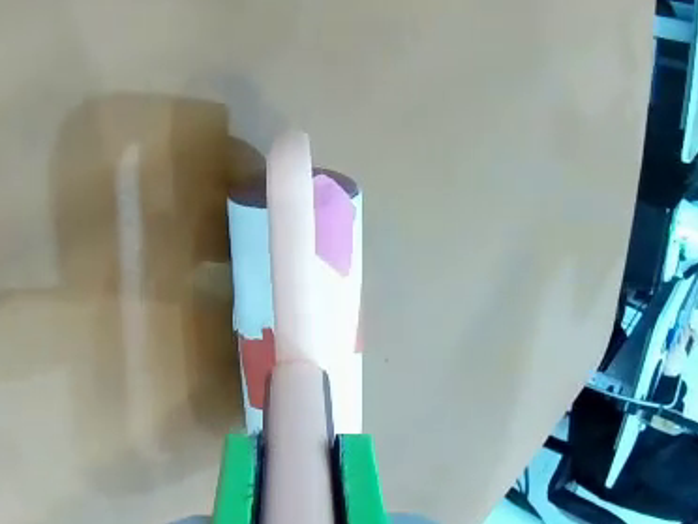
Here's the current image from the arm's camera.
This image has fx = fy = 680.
The surface at [451, 243] lies at roughly 35.6 cm from the camera.
Seen from the camera, the surface at [503, 59] lies at a depth of 35.4 cm.
Between the surface at [653, 416] and the surface at [308, 68], the one lying at greater depth is the surface at [653, 416].
The surface at [271, 442] sits 15.0 cm from the camera.
